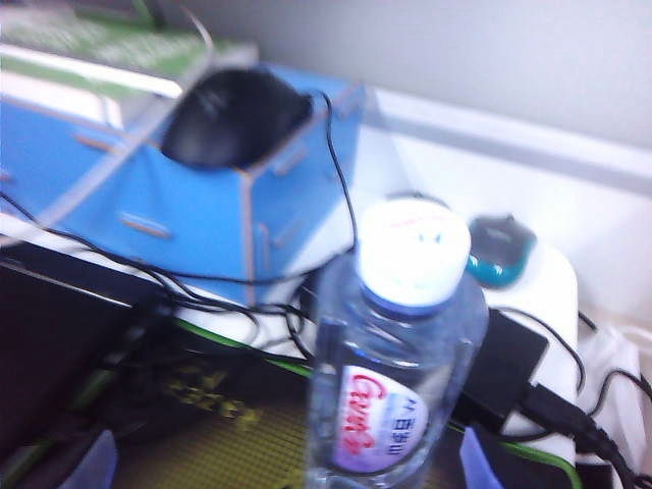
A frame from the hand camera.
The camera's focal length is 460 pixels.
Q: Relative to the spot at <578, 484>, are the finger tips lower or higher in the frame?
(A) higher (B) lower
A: A
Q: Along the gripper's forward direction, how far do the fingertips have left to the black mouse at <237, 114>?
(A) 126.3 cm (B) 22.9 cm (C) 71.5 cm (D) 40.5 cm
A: B
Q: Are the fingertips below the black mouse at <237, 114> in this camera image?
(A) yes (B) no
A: A
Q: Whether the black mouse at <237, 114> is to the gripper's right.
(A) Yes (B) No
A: B
